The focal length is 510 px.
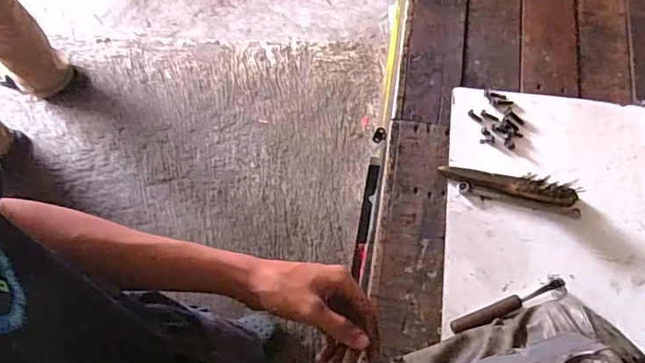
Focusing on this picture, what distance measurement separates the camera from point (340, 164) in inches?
60.30

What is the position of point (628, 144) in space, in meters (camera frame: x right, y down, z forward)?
(0.490, -0.059, 0.821)

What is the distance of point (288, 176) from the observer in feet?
5.03

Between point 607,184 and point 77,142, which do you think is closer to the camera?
point 607,184

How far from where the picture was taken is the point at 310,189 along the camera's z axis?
1514 millimetres

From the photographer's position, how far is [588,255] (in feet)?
2.48

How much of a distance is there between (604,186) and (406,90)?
346 mm

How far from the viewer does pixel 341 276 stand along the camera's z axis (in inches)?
18.74

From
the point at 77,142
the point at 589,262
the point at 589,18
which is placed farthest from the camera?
the point at 77,142

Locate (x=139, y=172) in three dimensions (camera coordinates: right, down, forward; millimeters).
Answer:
(-544, -26, 1532)

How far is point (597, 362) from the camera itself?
1.412 feet

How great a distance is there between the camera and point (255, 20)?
6.036 ft

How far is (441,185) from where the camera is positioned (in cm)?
80.5

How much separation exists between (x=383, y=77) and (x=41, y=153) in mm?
1074

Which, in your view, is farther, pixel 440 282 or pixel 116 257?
pixel 440 282

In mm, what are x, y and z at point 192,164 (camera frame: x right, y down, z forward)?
(-388, -52, 1544)

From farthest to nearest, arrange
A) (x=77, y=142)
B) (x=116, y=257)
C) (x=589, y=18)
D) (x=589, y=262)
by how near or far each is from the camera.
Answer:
(x=77, y=142) → (x=589, y=18) → (x=589, y=262) → (x=116, y=257)

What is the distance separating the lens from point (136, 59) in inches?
65.94

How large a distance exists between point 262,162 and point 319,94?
29.0 centimetres

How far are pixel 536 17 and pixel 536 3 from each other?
0.04m

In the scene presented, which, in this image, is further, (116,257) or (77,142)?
(77,142)

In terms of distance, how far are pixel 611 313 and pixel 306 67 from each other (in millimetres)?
1180

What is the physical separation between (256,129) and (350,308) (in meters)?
1.18
